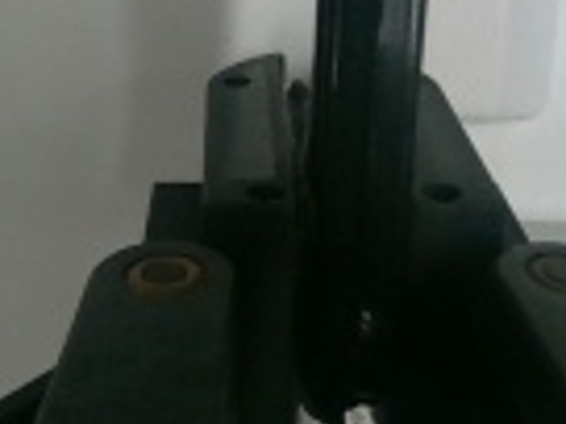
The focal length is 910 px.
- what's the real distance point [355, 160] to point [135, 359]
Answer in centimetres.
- Estimated: 2.7 cm.
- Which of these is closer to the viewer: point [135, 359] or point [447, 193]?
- Point [135, 359], I think.
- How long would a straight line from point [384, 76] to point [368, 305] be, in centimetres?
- Roughly 2.1 cm in a straight line.
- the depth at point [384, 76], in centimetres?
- 7.8 cm, roughly.
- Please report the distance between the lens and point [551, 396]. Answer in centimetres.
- Roughly 6.7 cm.
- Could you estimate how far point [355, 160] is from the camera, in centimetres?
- The depth is 8.0 cm.
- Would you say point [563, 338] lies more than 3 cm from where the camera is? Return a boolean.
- true
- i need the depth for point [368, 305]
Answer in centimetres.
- 8.3 cm from the camera.
